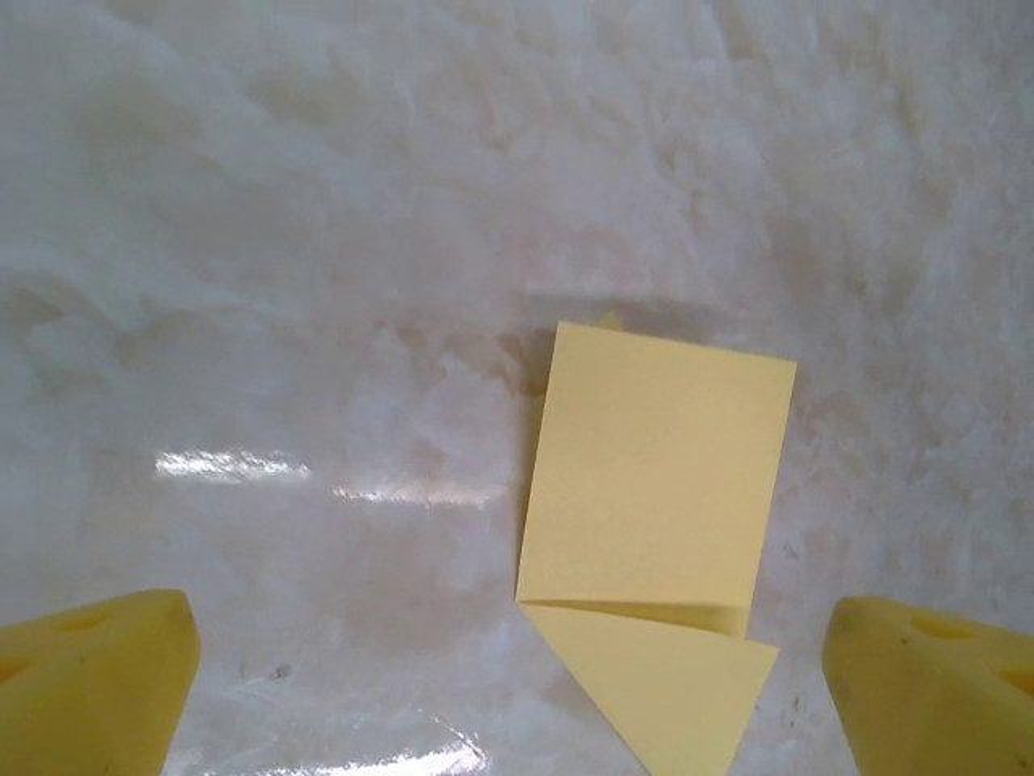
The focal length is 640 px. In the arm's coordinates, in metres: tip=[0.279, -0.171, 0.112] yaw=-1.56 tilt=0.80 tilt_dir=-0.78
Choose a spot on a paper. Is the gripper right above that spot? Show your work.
Paper: at (663, 429)
Spot straight below the gripper: (294, 537)
Gap right in the picture ≈ 0.116 m
Gap up in the picture ≈ 0.032 m
Picture right, in the arm's axes = (cos(yaw), sin(yaw)) = (cos(-1.56), sin(-1.56)) = (0.011, -1.000)
Picture up, in the arm's axes = (-sin(yaw), cos(yaw)) = (1.000, 0.011)
Move = gap right × picture right + gap up × picture up = 0.116 × (0.011, -1.000) + 0.032 × (1.000, 0.011) = (0.033, -0.116) m
Goal = tip + move = (0.279, -0.171) + (0.033, -0.116) = (0.312, -0.287) m
Length of the move = √(0.033² + (-0.116)²) = 0.121 m
Lined up (within 0.02 m)? 0.121 ≥ 0.02, so no
